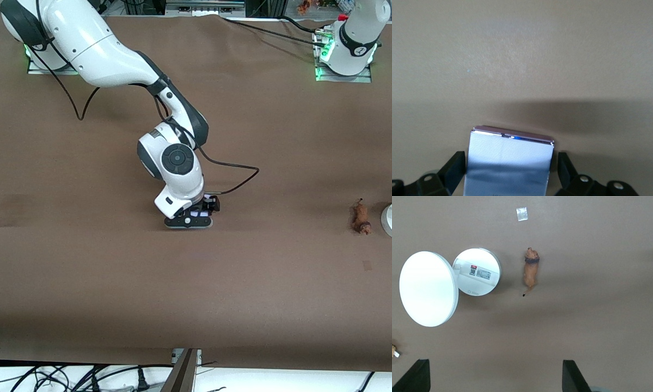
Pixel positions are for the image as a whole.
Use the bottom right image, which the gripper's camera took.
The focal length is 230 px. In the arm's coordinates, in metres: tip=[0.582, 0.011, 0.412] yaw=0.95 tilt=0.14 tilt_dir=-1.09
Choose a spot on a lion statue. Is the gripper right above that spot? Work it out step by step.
Lion statue: at (531, 269)
Going straight down, the gripper lands at: (518, 269)
Error right in the image ≈ 0.033 m
Error up in the image ≈ 0.007 m
Image right, in the arm's axes = (cos(yaw), sin(yaw)) = (cos(0.95), sin(0.95)) = (0.582, 0.813)
Image up, in the arm's axes = (-sin(yaw), cos(yaw)) = (-0.813, 0.582)
Move = error right × image right + error up × image up = 0.033 × (0.582, 0.813) + 0.007 × (-0.813, 0.582) = (0.014, 0.031) m
Target = tip + move = (0.582, 0.011) + (0.014, 0.031) = (0.596, 0.042) m
Distance to move = √(0.014² + 0.031²) = 0.034 m
Lined up (within 0.02 m)? 0.034 ≥ 0.02, so no
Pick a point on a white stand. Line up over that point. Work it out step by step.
White stand: at (477, 272)
Going straight down, the gripper lands at: (518, 269)
Error right in the image ≈ -0.098 m
Error up in the image ≈ -0.004 m
Image right, in the arm's axes = (cos(yaw), sin(yaw)) = (cos(0.95), sin(0.95)) = (0.582, 0.813)
Image up, in the arm's axes = (-sin(yaw), cos(yaw)) = (-0.813, 0.582)
Move = error right × image right + error up × image up = -0.098 × (0.582, 0.813) + (-0.004) × (-0.813, 0.582) = (-0.054, -0.082) m
Target = tip + move = (0.582, 0.011) + (-0.054, -0.082) = (0.528, -0.071) m
Distance to move = √((-0.054)² + (-0.082)²) = 0.098 m
Lined up before the move (within 0.02 m)? 0.098 ≥ 0.02, so no
